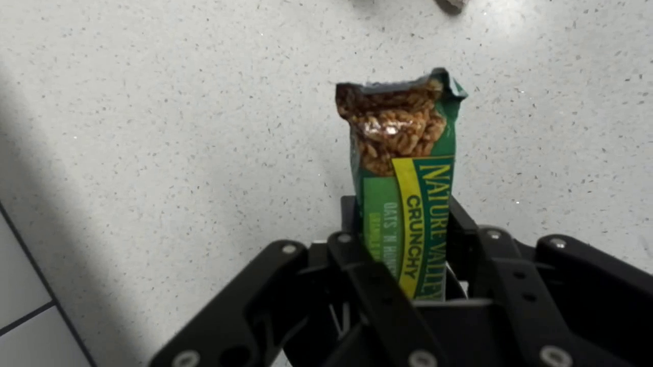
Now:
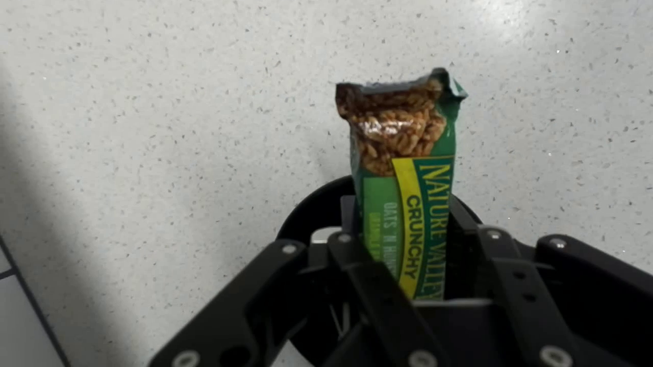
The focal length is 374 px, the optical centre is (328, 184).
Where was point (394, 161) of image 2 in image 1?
moved
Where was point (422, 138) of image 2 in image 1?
moved
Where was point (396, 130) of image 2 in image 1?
moved
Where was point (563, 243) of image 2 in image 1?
on the gripper
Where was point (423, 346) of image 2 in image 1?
on the gripper
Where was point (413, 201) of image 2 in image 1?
moved
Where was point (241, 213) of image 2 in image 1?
[247, 253]
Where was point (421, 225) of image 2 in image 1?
moved
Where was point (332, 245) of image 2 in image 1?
on the gripper
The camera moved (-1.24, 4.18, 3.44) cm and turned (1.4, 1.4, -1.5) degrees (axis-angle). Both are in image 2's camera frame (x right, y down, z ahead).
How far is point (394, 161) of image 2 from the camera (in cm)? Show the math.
Same point in image 1: it moved, so can't triangulate
Depth ≈ 14.3 cm
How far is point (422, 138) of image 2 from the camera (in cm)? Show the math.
Same point in image 1: it moved, so can't triangulate
Depth ≈ 14.3 cm
